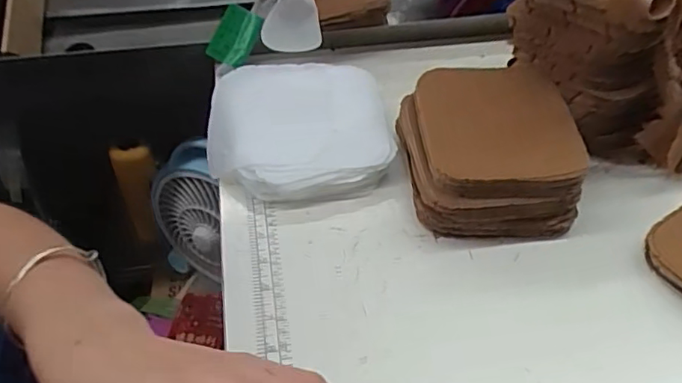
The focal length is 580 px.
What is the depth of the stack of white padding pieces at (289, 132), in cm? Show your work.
Edges: (207, 135), (393, 135)
True span: about 16.7 cm
Apparent span = 393 - 207 = 186 px
Distance = focal length * true span / apparent span = 580 * 16.7 / 186 = 52.1 cm
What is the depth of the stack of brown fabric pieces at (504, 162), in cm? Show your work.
Edges: (403, 151), (587, 151)
True span: about 15.3 cm
Apparent span = 587 - 403 = 184 px
Distance = focal length * true span / apparent span = 580 * 15.3 / 184 = 48.2 cm
